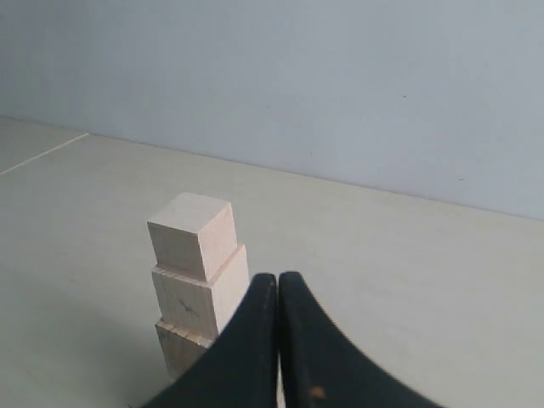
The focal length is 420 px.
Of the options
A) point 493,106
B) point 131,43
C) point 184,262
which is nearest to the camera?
point 184,262

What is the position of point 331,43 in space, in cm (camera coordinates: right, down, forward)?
(8.9, -21.2, 62.1)

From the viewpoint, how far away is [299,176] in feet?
2.513

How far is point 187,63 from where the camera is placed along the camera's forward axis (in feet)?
2.530

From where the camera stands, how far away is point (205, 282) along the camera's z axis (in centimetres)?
26.7

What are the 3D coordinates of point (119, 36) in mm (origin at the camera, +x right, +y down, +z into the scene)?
(-294, -293, 823)

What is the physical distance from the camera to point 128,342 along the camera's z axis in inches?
18.60

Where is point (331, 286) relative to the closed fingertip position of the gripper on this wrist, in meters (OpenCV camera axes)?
(0.074, 0.090, 0.399)

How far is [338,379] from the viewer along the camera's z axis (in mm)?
68

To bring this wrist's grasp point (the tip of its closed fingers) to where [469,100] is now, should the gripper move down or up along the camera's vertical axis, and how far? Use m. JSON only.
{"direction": "up", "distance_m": 0.150}

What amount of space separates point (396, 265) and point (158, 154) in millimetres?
565

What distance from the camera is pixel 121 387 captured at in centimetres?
42.5

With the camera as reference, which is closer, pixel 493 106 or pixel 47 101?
pixel 493 106

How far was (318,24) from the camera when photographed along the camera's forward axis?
616mm

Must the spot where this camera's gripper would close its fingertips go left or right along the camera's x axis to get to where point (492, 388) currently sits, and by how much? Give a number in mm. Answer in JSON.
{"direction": "right", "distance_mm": 203}

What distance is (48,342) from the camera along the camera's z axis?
1.578 feet

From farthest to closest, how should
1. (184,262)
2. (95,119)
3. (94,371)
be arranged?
(95,119) > (94,371) > (184,262)

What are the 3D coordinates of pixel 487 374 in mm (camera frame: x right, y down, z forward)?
(207, 179, 403)

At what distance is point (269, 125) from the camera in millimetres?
749

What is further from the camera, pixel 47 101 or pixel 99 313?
pixel 47 101

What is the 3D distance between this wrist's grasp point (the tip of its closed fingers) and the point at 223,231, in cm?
15.6

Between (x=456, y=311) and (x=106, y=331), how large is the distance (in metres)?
0.399

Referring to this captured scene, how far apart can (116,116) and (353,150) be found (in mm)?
554

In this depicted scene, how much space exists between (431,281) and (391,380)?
1.596ft

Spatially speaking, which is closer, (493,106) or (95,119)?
(493,106)

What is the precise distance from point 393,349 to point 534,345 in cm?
13.9
